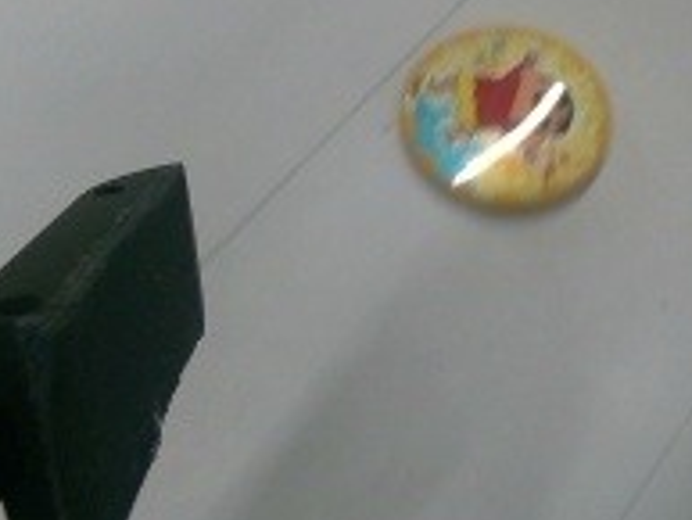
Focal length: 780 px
**Question:** Report the depth value at point <600, 417>.
A: 3.3 cm
B: 29.6 cm
C: 6.8 cm
D: 14.2 cm
**Answer:** D

**Question:** In this picture, how far from the camera is point <270, 80>?
A: 17.3 cm
B: 34.3 cm
**Answer:** A

**Question:** What's the depth of point <489, 231> in this frame?
A: 25.0 cm
B: 39.8 cm
C: 63.3 cm
D: 15.7 cm
**Answer:** D

**Question:** From where this photo was taken, how far away is point <521, 77>?
A: 11.6 cm
B: 16.3 cm
C: 22.8 cm
**Answer:** B

**Question:** For the log: distance between point <23, 313> and point <600, 417>?
A: 1.5 cm
B: 2.9 cm
C: 5.5 cm
D: 10.5 cm
**Answer:** D

**Question:** Looking at this photo, what's the depth of point <252, 374>?
A: 7.5 cm
B: 59.0 cm
C: 29.7 cm
D: 14.9 cm
**Answer:** D

**Question:** Point <141, 320> and point <521, 77>: distance?
A: 10.5 cm
B: 5.7 cm
**Answer:** A

